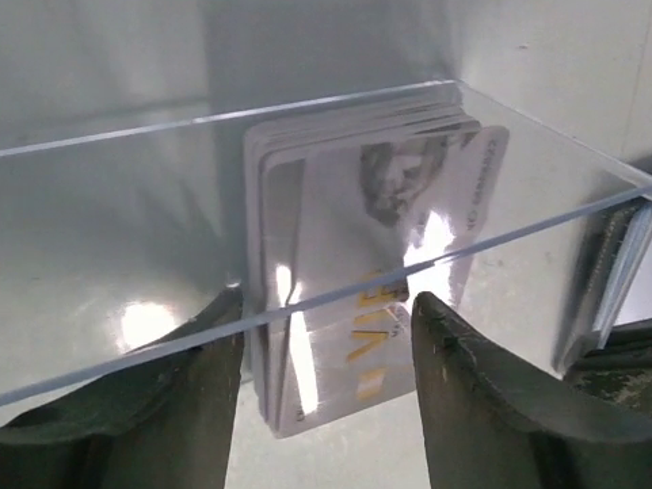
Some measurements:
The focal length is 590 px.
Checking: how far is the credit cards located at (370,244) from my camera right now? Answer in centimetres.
14.0 cm.
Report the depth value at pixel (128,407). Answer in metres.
0.077 m.
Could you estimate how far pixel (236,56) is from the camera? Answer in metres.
0.121 m.
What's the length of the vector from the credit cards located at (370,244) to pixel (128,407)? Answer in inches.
3.0 in.
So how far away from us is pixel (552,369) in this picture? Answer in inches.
11.1 in.
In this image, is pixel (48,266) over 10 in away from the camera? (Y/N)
N.
